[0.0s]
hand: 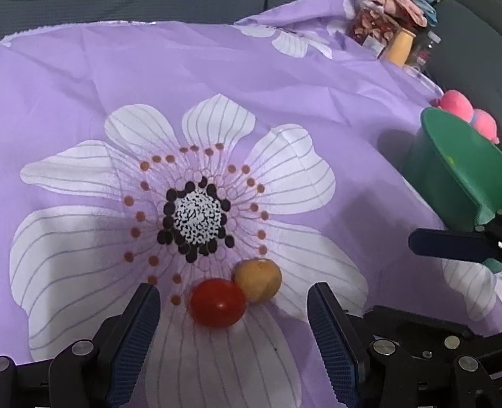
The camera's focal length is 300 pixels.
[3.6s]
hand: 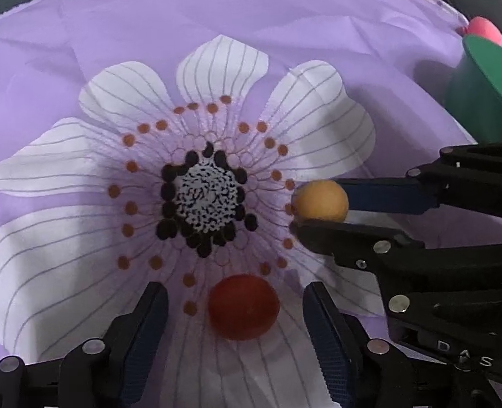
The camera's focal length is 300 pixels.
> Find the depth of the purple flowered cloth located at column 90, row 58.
19.2 centimeters.
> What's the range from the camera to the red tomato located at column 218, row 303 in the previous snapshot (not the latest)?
14.6 centimeters.
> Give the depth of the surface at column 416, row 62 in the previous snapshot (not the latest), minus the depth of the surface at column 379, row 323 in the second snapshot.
56.2 centimeters.
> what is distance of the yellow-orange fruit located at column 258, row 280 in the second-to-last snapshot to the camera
16.0 centimeters.
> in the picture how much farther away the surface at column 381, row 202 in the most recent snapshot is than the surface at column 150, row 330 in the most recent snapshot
4.9 centimeters.
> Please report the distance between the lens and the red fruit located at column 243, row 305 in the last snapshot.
11.2 centimeters.
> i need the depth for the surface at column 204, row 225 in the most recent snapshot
13.6 centimeters.
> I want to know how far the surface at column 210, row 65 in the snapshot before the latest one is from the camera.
33.3 centimeters.
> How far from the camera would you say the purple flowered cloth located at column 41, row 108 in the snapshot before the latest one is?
20.2 centimeters.
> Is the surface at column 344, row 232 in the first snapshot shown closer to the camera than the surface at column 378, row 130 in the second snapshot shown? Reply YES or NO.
NO.
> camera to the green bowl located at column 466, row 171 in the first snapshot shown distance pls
34.0 centimeters.
